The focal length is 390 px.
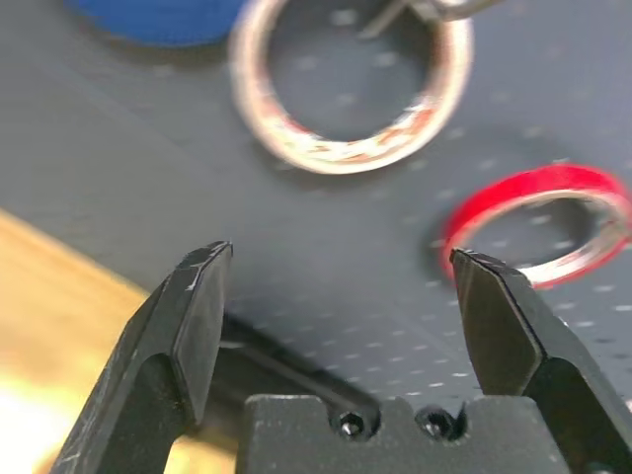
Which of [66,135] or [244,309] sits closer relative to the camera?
[66,135]

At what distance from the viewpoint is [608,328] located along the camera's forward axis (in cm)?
26.5

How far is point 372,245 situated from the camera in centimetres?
23.8

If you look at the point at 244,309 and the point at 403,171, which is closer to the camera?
the point at 403,171

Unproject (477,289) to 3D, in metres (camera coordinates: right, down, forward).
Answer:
(0.046, 0.015, 0.108)

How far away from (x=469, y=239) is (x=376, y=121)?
3.66 inches

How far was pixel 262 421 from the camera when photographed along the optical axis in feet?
0.192

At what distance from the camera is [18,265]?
0.249 metres

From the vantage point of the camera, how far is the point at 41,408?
21.7 centimetres

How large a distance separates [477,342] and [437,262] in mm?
138

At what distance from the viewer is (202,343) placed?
0.311 ft

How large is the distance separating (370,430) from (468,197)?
0.176 meters

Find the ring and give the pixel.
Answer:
(538,222)

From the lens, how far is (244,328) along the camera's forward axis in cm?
29.5

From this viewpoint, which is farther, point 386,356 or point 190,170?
point 386,356

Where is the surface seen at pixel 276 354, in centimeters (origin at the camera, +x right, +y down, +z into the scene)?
(-2.5, 9.2, 30.1)

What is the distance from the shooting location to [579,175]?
0.585 feet

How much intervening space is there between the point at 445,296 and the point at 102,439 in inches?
9.14
